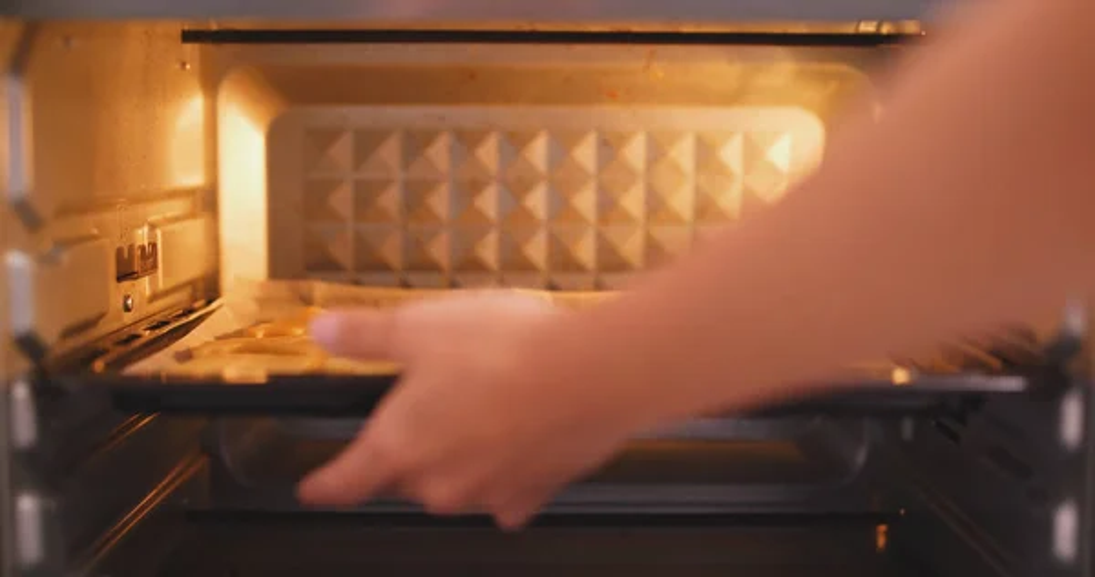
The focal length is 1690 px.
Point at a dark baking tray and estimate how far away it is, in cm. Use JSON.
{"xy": [371, 391], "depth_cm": 64.5}
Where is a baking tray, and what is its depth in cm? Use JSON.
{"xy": [354, 391], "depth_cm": 64.8}
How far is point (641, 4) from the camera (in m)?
0.634
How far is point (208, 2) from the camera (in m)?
0.629
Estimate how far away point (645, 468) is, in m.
0.815
